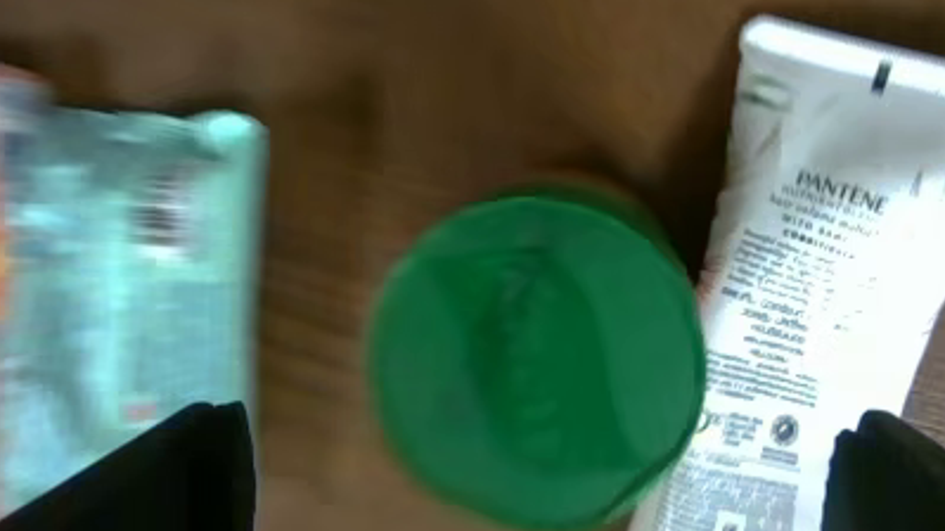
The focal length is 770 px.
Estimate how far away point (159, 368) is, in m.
0.210
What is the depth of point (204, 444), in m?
0.087
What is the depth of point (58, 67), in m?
0.243
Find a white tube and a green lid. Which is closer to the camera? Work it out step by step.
White tube: at (879, 133), depth ≈ 19.3 cm
Green lid: at (538, 342), depth ≈ 14.6 cm
Compare the depths: 14.6 < 19.3
Closer to the camera: green lid
